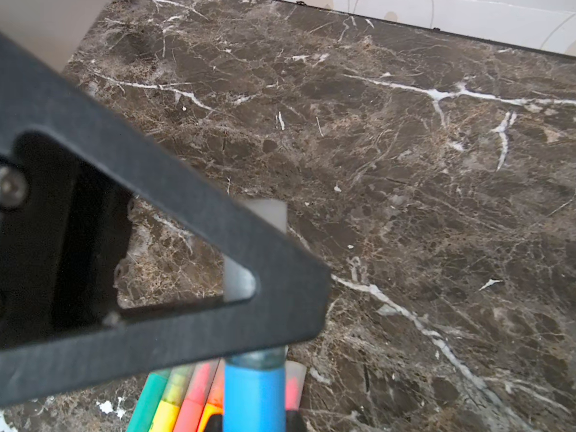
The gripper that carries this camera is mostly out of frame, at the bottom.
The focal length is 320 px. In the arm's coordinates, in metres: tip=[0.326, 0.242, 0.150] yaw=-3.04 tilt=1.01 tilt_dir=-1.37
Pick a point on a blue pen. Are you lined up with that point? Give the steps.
Blue pen: at (253, 424)
Where the gripper would land if it went straight down: (255, 431)
Error right in the picture ≈ 0.003 m
Error up in the picture ≈ 0.001 m
Picture right, in the arm's axes = (cos(yaw), sin(yaw)) = (cos(-3.04), sin(-3.04)) = (-0.995, -0.101)
Picture up, in the arm's axes = (-sin(yaw), cos(yaw)) = (0.101, -0.995)
Move = error right × picture right + error up × picture up = 0.003 × (-0.995, -0.101) + 0.001 × (0.101, -0.995) = (-0.003, -0.001) m
Target = tip + move = (0.326, 0.242) + (-0.003, -0.001) = (0.323, 0.241) m
Distance to move = √((-0.003)² + (-0.001)²) = 0.003 m
Lined up (within 0.02 m)? 0.003 < 0.02, so yes
